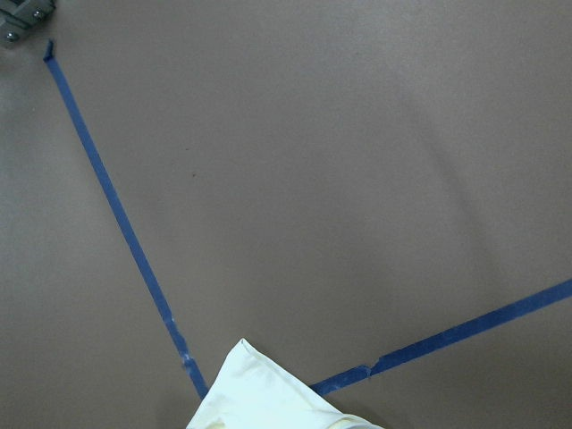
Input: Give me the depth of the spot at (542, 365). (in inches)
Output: Looks like 10.2 in.
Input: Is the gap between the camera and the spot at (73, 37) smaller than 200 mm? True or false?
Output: False
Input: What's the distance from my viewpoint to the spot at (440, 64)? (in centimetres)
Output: Around 27.6 cm.
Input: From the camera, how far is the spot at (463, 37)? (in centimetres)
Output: Approximately 27.2 cm.
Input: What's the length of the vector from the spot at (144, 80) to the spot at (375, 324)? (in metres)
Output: 0.259 m
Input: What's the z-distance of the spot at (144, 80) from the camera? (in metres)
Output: Looks like 0.332 m.
